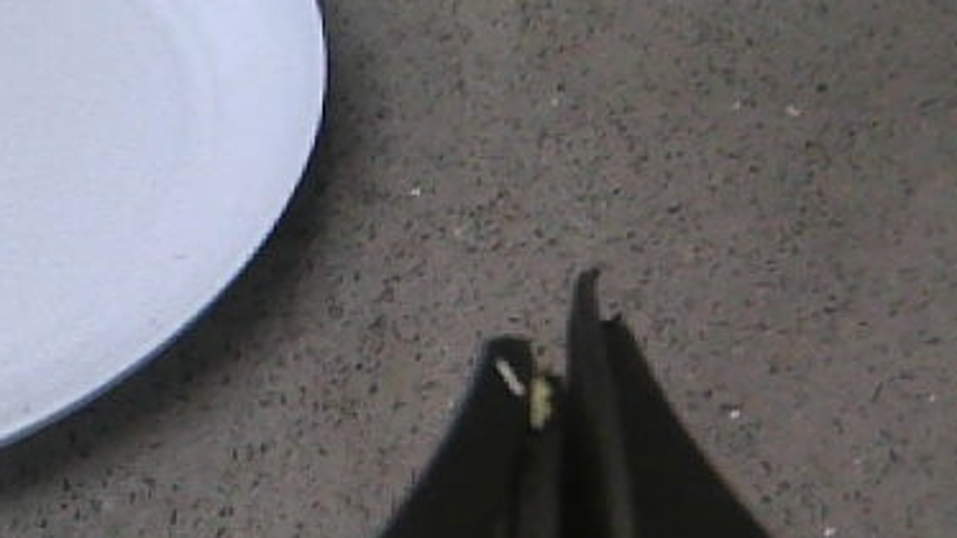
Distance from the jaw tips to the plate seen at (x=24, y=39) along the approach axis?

24.5 cm along the approach axis.

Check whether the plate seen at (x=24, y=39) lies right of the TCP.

No

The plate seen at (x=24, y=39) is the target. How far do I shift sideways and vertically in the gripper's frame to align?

You'd move 15.2 cm to the left and 4.4 cm down.

